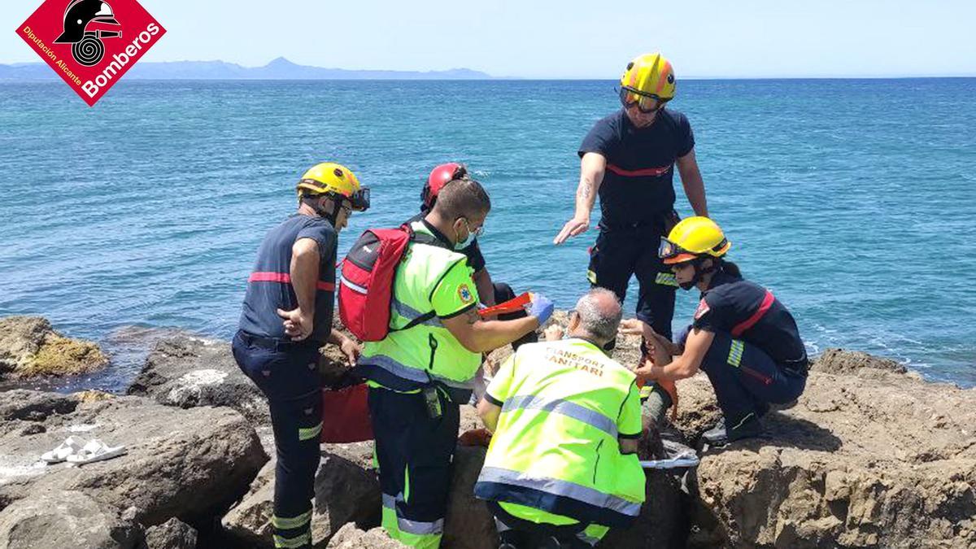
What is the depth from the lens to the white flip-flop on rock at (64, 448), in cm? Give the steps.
Edges: (45, 463), (81, 438)
Real span parallel to the image plane: about 30.3 cm
Span in the image = sqrt((81 - 45)^2 + (463 - 438)^2) = 44 px
Focal length: about 990 px
Depth = focal length * real span / span in the image = 990 * 30.3 / 44 = 681.8 cm
